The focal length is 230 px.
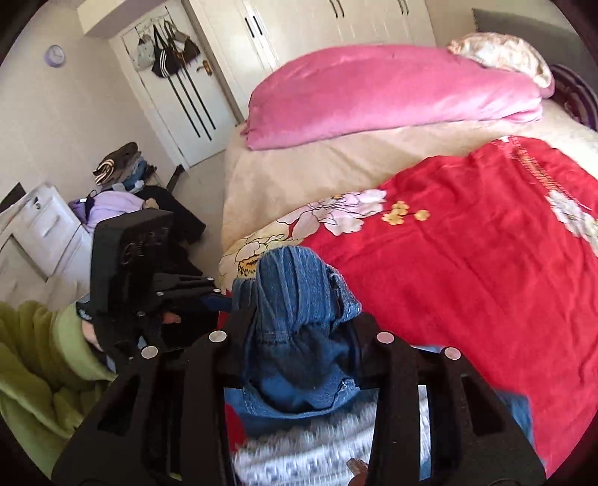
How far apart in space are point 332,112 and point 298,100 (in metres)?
0.11

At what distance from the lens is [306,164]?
475mm

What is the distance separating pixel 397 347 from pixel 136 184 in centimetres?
141.5

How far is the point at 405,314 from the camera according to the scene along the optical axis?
19.3 centimetres

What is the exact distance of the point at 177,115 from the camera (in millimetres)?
2087

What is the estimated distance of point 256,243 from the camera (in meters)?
0.33

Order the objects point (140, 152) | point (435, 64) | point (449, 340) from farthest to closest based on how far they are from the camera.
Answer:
point (140, 152)
point (435, 64)
point (449, 340)

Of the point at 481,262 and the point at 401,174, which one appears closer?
the point at 481,262

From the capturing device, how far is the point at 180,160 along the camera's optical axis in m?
2.46

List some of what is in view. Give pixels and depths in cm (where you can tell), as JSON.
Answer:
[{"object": "jeans", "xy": [295, 284]}, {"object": "red flowered blanket", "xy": [467, 262], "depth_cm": 19.9}]

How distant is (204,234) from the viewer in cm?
135.9

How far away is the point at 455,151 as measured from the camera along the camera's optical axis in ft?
1.20

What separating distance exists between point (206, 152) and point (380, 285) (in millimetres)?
2776

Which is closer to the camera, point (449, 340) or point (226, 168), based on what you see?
point (449, 340)

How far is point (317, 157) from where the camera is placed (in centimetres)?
48.8

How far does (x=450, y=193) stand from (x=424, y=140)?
0.24 meters

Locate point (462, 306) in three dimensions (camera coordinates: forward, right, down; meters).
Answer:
(0.173, 0.157, 0.065)

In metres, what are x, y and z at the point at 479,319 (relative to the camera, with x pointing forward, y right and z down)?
(0.156, 0.169, 0.076)
